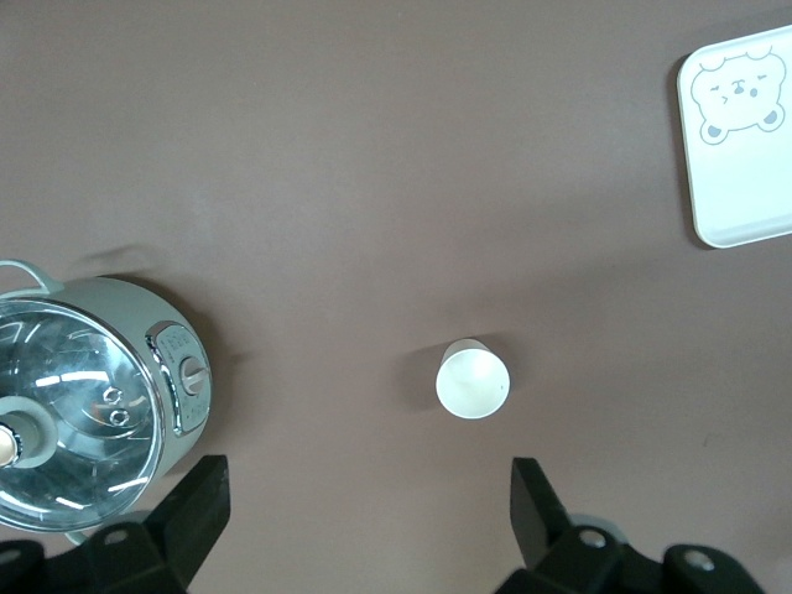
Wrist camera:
**The cup is how far from the camera? No need to be exact.**
Approximately 20 in

**To grasp the cup, what opening width is needed? No need to be exact.**
Approximately 3 in

